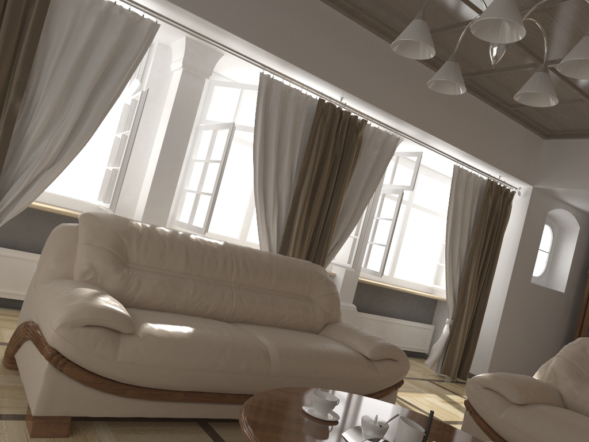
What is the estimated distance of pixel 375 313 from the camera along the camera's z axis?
5896 millimetres

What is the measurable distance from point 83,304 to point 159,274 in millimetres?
710

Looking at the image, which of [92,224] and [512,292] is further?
[512,292]

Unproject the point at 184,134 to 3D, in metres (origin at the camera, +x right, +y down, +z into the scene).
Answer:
(-0.86, -0.68, 4.00)

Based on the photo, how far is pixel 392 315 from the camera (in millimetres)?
6051

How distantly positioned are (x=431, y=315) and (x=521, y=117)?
261 cm

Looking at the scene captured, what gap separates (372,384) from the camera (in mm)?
2979

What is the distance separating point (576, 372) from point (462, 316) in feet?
7.67

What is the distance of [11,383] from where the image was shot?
2466 millimetres

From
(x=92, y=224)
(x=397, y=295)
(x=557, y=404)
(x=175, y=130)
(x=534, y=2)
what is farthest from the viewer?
(x=397, y=295)

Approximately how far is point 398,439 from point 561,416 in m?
1.59

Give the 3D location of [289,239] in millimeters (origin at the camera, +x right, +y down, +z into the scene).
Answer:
(-40, 152, 4157)

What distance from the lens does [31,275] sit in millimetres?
3744

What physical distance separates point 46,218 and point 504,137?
4469 mm

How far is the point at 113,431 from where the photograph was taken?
2.24 m

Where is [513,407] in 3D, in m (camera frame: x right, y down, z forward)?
(1.23, 1.05, 2.86)

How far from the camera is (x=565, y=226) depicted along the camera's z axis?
6587 mm

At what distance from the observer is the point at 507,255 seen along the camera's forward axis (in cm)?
585

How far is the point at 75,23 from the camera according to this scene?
125 inches

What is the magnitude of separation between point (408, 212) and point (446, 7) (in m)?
2.90

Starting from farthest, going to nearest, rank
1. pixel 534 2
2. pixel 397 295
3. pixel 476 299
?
pixel 397 295 → pixel 476 299 → pixel 534 2

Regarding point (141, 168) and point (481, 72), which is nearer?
point (141, 168)

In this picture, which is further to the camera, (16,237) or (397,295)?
(397,295)
